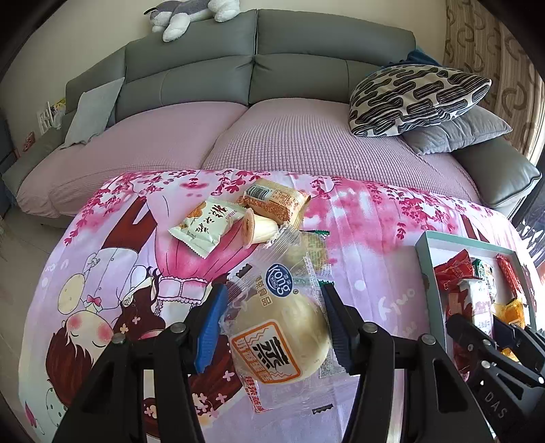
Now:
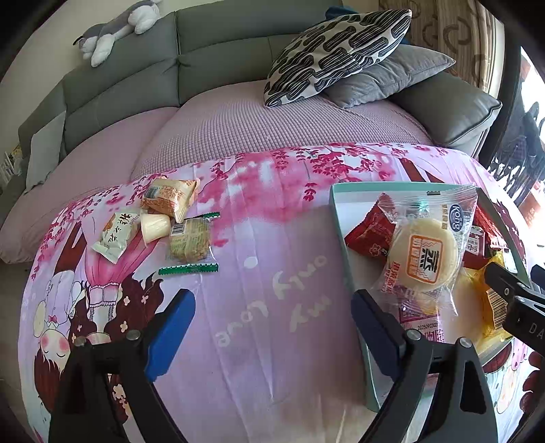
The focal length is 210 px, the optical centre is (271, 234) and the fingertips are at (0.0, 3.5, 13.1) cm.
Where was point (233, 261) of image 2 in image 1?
[344, 281]
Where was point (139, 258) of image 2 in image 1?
[235, 258]
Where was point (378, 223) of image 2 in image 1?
[457, 266]
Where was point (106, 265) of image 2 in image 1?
[188, 256]
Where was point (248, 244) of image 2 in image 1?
[356, 268]
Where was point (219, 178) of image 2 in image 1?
[321, 196]
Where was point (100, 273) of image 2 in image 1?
[179, 264]
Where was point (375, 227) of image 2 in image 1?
[454, 268]
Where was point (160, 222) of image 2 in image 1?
[269, 227]
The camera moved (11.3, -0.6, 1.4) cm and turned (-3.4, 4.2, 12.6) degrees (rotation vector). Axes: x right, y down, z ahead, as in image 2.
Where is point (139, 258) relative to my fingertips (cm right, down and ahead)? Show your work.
Match in image 1: (235, 258)
Lens distortion: too large to triangulate
Depth by eye: about 22.5 cm
Right of the camera: about -16.6 cm
Down from the camera: about 3.0 cm
From the fingertips = (right, down, depth) - fingertips = (-16.6, 3.0, 22.5) - (0.0, 3.5, 13.1) = (-16.6, -0.5, 9.4) cm
Between the fingers? no
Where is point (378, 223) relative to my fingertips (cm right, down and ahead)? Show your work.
Match in image 1: (457, 266)
Lens distortion: too large to triangulate
Depth by eye: about 17.3 cm
Right of the camera: about 9.7 cm
Down from the camera: about -1.0 cm
From the fingertips = (right, down, depth) - fingertips = (9.7, -1.0, 17.3) - (0.0, 3.5, 13.1) = (9.7, -4.5, 4.2) cm
Between the fingers? no
